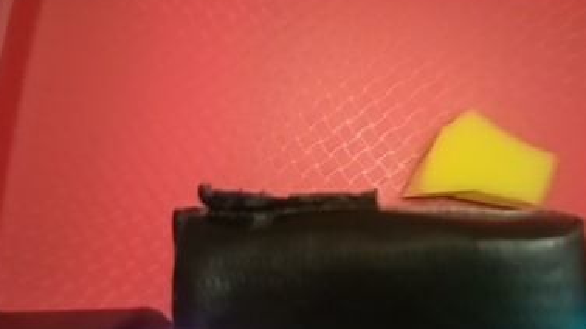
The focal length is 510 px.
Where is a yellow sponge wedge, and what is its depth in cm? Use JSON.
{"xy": [479, 160], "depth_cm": 23.4}
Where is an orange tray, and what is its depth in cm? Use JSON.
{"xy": [279, 11], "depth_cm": 25.8}
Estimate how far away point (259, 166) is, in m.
0.252
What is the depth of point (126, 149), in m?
0.250
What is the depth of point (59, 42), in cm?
25.1
